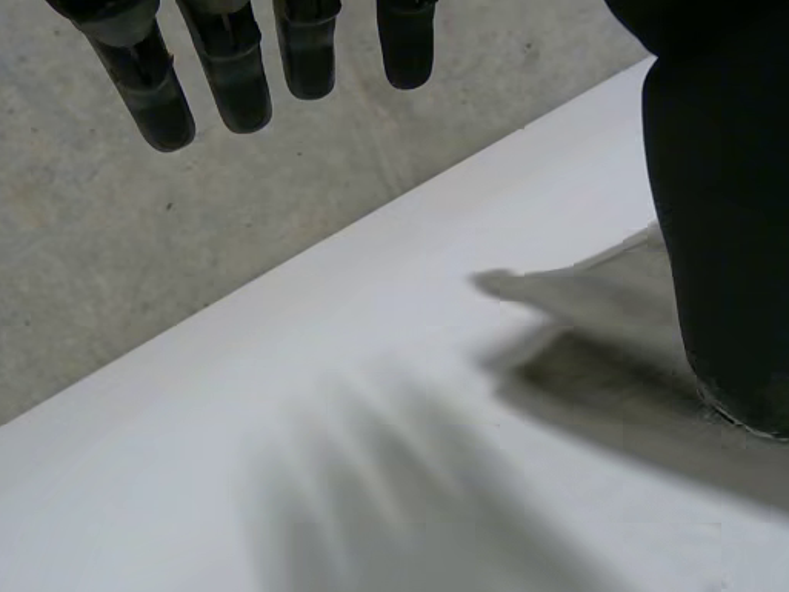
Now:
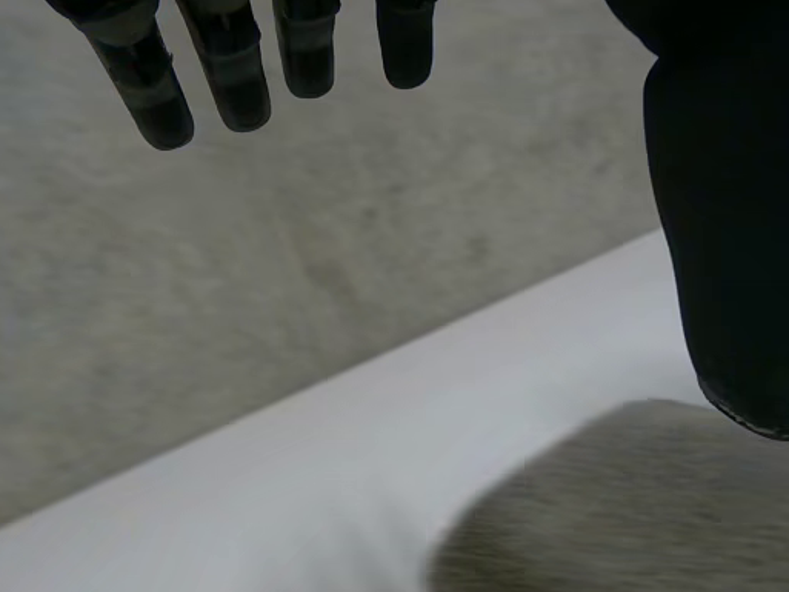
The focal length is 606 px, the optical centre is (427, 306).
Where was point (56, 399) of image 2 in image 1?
[128, 235]
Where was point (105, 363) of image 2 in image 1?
[172, 194]
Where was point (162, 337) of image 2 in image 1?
[225, 163]
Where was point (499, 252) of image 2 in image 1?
[552, 56]
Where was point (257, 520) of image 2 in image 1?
[382, 307]
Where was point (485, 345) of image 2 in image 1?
[559, 142]
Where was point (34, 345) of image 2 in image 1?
[97, 178]
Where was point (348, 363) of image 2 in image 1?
[412, 182]
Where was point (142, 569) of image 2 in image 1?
[276, 364]
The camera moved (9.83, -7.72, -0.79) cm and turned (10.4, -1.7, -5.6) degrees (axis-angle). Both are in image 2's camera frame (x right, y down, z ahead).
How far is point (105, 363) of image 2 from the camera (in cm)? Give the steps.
Same point in image 1: (172, 194)
Lens distortion: small
With the camera's turn undone = (172, 194) rotated by (-10.4, 1.7, 5.6) degrees = (204, 283)
Parallax in x = 204 − 105 = 99 px
Pixels from centre = 204 − 427 = -223 px
Depth = (focal length × move right − pixels from centre × move ahead) ÷ parallax = (606 × 9.83 − (-223) × (-0.79)) ÷ 99 = (5956.98 − 176.17) ÷ 99 = 5780.81 ÷ 99 = 58.4 cm
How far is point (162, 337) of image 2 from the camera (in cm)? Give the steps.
Same point in image 1: (225, 163)
Lens distortion: small
With the camera's turn undone = (225, 163) rotated by (-10.4, 1.7, 5.6) degrees = (259, 259)
Parallax in x = 259 − 162 = 97 px
Pixels from centre = 259 − 427 = -168 px
Depth = (focal length × move right − pixels from centre × move ahead) ÷ parallax = (606 × 9.83 − (-168) × (-0.79)) ÷ 97 = (5956.98 − 132.72) ÷ 97 = 5824.26 ÷ 97 = 60.0 cm
